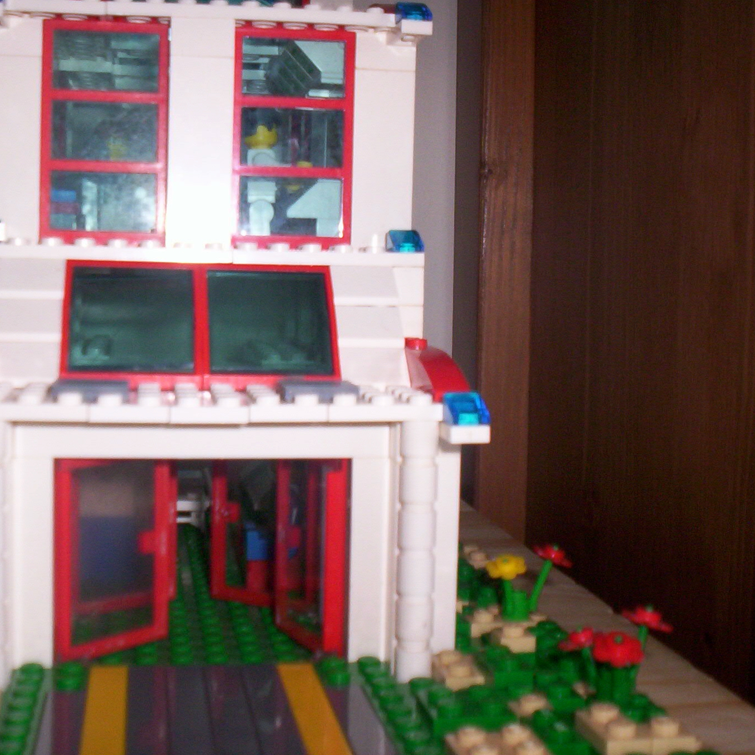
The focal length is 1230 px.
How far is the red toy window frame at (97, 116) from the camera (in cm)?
31.7
